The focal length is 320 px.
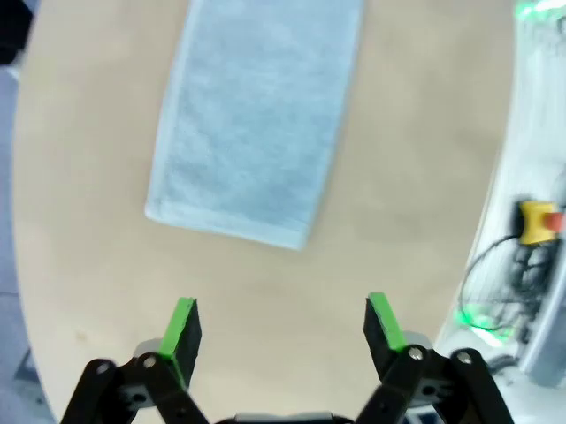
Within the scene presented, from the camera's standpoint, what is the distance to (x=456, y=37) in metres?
0.297

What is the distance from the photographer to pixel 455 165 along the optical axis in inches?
13.39

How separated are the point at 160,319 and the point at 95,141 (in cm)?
21.8

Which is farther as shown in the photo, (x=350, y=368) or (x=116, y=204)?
(x=350, y=368)

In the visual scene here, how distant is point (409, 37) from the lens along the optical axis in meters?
0.294

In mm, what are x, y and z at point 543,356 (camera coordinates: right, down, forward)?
(664, 352, 562)

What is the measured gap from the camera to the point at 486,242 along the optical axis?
535 millimetres

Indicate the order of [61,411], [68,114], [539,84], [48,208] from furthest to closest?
[539,84]
[61,411]
[48,208]
[68,114]

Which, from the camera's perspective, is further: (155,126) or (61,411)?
(61,411)

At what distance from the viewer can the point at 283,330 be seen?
1.234ft

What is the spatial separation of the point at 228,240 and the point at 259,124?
125mm

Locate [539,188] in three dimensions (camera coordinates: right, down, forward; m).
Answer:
(0.541, -0.062, 0.521)

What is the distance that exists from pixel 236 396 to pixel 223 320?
5.26 inches

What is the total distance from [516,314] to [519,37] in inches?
22.23

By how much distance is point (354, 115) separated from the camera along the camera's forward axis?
314 millimetres

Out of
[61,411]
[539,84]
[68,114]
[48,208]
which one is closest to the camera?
[68,114]

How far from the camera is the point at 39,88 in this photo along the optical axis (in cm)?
26.7

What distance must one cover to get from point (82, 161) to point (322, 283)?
0.303 meters

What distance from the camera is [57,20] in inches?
9.72

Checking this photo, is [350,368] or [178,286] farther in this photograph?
[350,368]

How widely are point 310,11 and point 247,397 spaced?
48.5cm

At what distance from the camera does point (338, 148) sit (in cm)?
32.2

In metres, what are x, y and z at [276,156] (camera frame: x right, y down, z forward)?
(-0.006, -0.061, 0.317)
